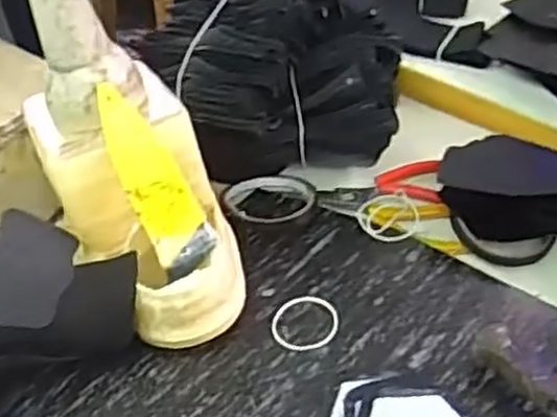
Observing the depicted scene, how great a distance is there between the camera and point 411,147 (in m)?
0.672

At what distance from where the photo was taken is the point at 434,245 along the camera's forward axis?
0.573m

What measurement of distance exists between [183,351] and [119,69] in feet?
0.652

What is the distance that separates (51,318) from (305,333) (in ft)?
0.558

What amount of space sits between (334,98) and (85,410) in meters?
0.297

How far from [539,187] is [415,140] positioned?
0.141 metres

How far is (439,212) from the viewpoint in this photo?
23.39 inches

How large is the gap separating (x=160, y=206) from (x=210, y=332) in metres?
0.092

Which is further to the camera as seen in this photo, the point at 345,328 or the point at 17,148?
the point at 17,148

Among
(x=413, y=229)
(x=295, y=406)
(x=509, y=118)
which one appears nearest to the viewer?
(x=295, y=406)

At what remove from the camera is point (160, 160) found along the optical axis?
19.83 inches

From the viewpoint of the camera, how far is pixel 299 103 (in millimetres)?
605

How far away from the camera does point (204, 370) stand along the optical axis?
0.503m

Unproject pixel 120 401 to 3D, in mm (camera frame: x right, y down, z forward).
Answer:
(-104, 128, 490)

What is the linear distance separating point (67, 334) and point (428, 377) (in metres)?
0.237

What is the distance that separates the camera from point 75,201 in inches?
20.71

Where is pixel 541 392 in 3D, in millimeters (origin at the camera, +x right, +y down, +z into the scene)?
(156, 109, 440)

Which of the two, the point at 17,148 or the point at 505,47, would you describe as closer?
the point at 17,148

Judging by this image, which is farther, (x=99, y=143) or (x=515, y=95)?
(x=515, y=95)

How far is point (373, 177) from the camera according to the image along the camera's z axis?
647mm

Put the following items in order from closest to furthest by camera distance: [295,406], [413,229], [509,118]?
[295,406]
[413,229]
[509,118]

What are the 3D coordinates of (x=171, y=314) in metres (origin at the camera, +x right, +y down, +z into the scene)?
(-0.070, 0.069, 0.489)

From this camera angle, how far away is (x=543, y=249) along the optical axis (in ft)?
1.870
